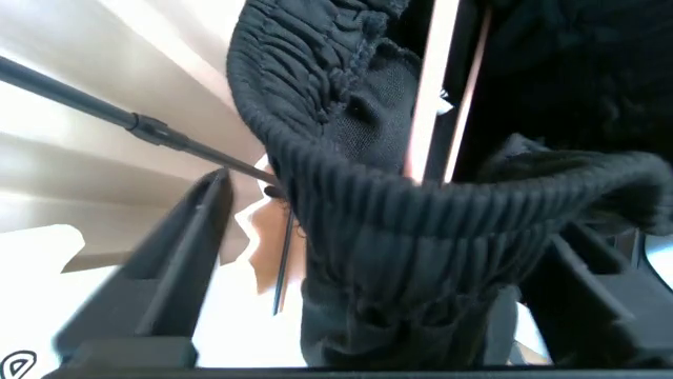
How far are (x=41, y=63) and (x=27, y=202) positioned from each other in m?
0.22

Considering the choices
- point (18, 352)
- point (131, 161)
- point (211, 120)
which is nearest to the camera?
point (18, 352)

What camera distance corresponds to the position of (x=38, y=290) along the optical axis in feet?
1.46

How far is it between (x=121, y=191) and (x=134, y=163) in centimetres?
6.8

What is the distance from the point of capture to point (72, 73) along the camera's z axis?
531mm

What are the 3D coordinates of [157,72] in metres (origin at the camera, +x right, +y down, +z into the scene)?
(-0.352, -0.237, 0.674)

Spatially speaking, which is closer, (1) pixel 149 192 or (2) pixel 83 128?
(2) pixel 83 128

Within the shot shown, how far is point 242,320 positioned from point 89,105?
0.60 meters

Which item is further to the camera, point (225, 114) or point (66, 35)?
point (225, 114)

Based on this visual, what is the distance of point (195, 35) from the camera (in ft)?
2.42

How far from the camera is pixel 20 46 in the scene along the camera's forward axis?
461 millimetres

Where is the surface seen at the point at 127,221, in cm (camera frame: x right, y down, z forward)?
(-43.9, 6.7, 72.0)

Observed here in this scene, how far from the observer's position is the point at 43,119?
19.40 inches

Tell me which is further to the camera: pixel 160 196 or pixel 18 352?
pixel 160 196

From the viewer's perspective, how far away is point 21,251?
449mm

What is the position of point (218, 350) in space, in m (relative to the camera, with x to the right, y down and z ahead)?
(-0.239, 0.332, 0.701)

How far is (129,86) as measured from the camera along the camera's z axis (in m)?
0.63

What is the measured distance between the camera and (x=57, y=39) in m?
0.50

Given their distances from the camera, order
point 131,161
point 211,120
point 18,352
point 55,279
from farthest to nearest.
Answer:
point 211,120 > point 131,161 > point 55,279 > point 18,352

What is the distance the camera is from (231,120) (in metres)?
0.94

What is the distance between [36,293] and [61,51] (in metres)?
0.35

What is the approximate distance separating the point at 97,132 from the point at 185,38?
11.03 inches

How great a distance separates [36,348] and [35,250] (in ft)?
0.48
